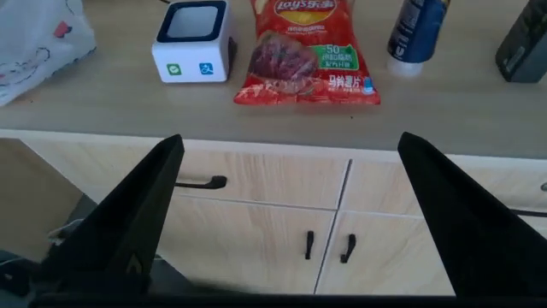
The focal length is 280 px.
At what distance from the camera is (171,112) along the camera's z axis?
13.43 inches

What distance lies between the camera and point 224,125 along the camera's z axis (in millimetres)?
321

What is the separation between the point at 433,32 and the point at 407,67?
47mm

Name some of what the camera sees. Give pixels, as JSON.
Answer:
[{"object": "drawers", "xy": [255, 204]}]

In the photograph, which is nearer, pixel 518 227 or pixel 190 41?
pixel 518 227

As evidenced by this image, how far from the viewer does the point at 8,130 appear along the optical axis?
0.354 meters

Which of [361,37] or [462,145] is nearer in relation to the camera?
[462,145]

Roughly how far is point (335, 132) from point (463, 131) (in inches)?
5.26

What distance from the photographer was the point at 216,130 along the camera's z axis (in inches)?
12.50

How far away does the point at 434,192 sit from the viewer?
0.097m

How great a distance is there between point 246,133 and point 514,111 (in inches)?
11.64

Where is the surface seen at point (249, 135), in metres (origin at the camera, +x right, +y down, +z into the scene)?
(-0.026, -0.020, 0.310)

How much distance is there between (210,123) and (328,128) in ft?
0.442

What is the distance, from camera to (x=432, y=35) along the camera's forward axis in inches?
12.70

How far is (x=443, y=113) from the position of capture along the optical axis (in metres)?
0.309

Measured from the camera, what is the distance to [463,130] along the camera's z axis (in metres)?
0.293

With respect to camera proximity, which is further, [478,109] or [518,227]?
[478,109]

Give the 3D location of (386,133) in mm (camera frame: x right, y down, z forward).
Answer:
(121, -22, 299)
